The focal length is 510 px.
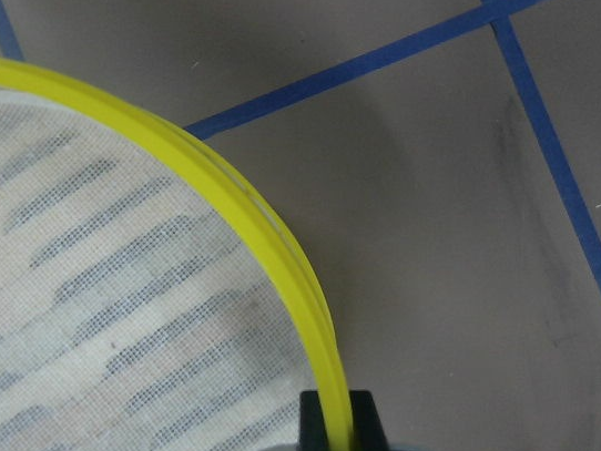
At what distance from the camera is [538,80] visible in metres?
0.264

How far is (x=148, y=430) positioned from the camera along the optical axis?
165mm

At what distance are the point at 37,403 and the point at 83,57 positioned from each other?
180 mm

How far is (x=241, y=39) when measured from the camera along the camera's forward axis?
266 mm

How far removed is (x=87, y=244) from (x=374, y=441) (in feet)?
0.341

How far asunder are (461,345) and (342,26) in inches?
6.89

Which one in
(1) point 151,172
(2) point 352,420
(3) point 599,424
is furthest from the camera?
(3) point 599,424

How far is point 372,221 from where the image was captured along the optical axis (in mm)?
263

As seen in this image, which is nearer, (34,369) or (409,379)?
(34,369)

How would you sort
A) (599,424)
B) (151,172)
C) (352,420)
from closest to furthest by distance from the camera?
(352,420)
(151,172)
(599,424)

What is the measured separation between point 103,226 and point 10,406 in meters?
0.066

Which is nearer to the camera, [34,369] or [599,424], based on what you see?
[34,369]

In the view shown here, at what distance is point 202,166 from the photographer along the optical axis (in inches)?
4.45

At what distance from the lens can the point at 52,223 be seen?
16.1 centimetres

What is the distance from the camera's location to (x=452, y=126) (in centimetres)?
26.4

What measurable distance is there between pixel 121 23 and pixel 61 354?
0.180 meters

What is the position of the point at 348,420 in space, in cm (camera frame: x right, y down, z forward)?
(1.3, 5.2, 13.5)

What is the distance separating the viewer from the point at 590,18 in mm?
264

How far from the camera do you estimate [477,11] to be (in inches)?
10.44

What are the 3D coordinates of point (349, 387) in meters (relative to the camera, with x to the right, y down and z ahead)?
(0.025, 0.083, 0.261)

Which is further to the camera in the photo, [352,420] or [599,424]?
[599,424]

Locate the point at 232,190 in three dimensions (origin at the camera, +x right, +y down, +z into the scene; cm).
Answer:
(-1.5, -0.8, 11.5)
